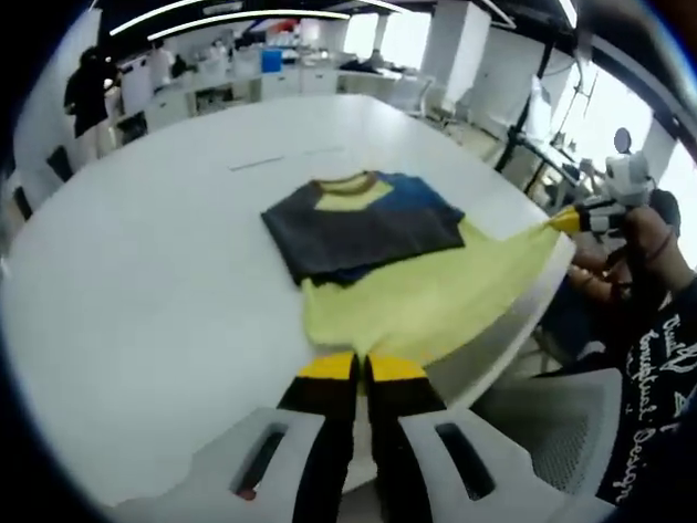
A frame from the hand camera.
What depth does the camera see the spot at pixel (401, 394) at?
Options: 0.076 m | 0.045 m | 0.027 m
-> 0.076 m
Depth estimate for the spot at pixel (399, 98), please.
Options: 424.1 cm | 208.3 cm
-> 208.3 cm
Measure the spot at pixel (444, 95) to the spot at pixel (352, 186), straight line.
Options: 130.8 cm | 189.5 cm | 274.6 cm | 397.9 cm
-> 397.9 cm
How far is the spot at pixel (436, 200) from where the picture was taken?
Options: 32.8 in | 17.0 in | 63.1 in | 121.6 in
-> 17.0 in
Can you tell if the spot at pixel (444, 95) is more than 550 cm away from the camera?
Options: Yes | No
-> No
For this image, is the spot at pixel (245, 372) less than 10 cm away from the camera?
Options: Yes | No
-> No
